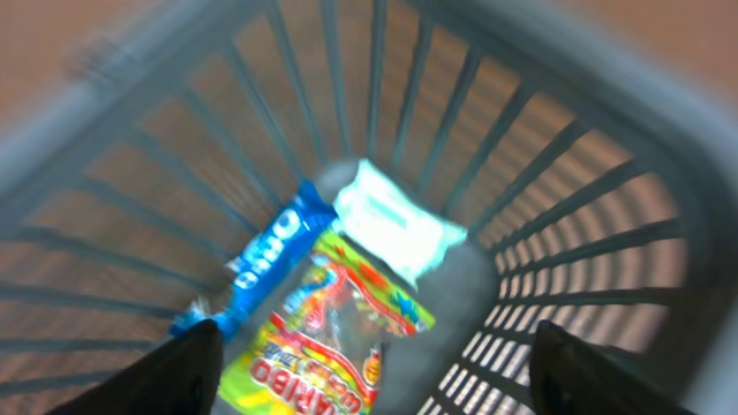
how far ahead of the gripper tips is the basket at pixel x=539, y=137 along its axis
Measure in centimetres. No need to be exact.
16 cm
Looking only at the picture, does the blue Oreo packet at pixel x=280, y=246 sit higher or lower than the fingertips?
higher
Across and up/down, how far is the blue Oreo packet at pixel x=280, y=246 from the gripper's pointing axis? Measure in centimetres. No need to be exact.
9 cm to the left; 13 cm down
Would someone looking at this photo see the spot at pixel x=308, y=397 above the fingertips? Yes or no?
no
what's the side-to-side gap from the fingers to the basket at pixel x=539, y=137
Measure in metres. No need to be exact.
0.11 m to the right
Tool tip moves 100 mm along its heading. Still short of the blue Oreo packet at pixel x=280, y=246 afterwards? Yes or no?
yes
